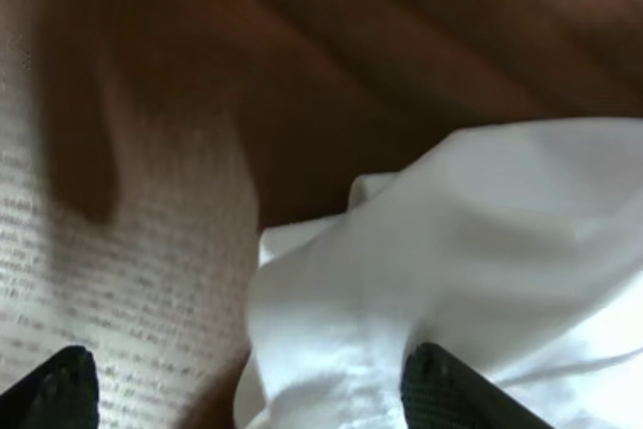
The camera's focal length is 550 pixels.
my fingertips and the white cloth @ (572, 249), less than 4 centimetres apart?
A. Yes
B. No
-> B. No
